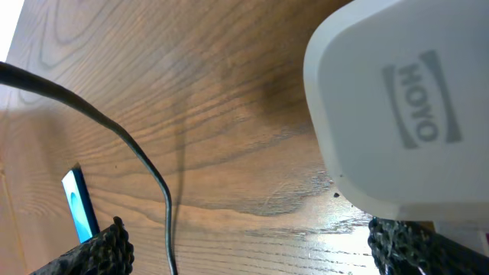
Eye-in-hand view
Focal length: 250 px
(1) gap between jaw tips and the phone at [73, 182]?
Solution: About 33 cm straight-line.
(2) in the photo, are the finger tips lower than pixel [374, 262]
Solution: No.
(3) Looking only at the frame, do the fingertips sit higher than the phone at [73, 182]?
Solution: No.
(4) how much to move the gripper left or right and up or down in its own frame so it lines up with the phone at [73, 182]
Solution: The gripper should go 23 cm left and 12 cm down.
